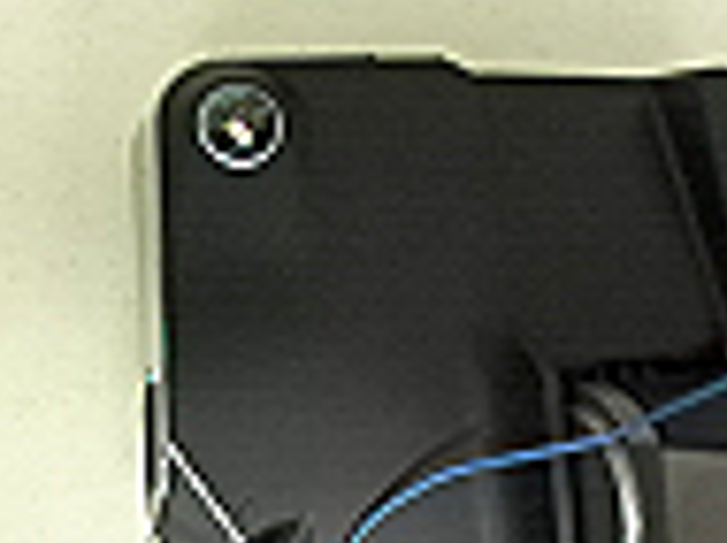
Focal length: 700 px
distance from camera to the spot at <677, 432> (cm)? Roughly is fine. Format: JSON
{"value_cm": 37}
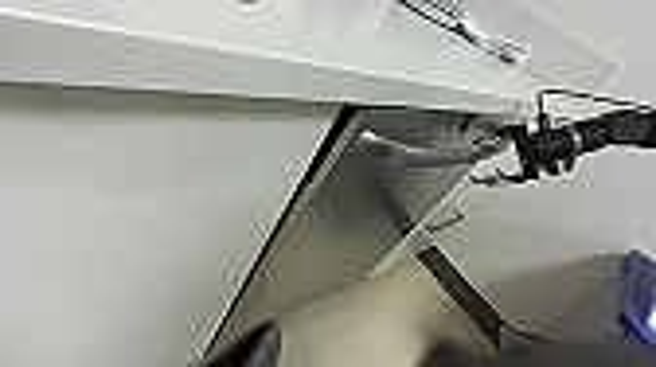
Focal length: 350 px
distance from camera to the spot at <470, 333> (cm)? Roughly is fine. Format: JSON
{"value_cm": 145}
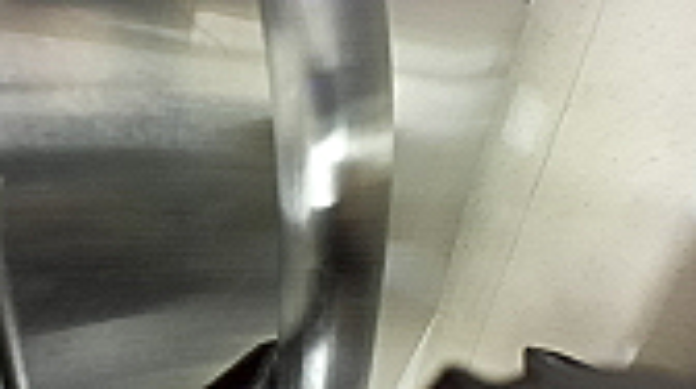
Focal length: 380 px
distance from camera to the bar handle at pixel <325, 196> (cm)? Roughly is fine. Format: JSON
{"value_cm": 10}
